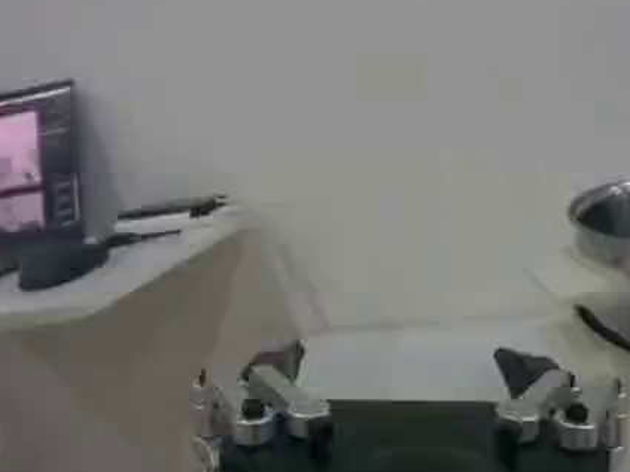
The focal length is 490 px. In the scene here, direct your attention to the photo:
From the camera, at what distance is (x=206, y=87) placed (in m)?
0.774

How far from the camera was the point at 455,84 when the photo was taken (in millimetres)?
649

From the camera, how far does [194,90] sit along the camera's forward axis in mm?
782

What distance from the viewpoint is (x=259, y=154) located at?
2.536 feet

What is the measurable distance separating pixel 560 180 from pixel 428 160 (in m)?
0.184

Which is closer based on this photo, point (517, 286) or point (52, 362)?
point (517, 286)

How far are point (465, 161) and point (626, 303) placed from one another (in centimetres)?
41.5

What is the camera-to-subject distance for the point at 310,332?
32.41 inches

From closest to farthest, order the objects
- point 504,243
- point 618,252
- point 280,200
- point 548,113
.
1. point 618,252
2. point 548,113
3. point 504,243
4. point 280,200

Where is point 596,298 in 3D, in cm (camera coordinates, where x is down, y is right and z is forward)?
(3.9, 17.6, 28.7)

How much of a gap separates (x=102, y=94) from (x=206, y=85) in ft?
0.614

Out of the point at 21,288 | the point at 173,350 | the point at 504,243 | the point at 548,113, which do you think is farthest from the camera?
the point at 173,350

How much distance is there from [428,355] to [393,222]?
0.656ft

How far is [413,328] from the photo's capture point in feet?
2.412

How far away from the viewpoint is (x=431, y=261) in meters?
0.724

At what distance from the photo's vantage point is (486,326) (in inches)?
26.80

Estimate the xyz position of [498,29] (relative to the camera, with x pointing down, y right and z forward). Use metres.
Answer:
(-0.270, 0.238, 0.611)

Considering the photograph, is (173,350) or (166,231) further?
(173,350)

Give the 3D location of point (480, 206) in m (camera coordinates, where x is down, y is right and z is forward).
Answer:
(-0.042, 0.236, 0.678)

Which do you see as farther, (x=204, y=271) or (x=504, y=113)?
(x=204, y=271)

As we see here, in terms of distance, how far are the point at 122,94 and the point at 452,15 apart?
0.527 meters

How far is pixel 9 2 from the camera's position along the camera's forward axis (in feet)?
2.782

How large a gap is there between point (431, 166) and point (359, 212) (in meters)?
0.129
